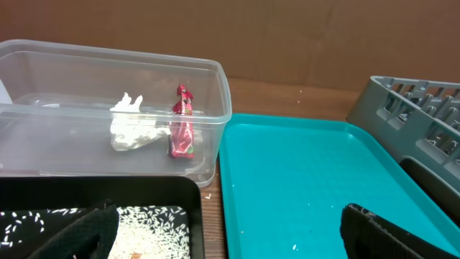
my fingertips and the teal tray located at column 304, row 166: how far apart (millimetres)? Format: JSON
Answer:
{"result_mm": 298}
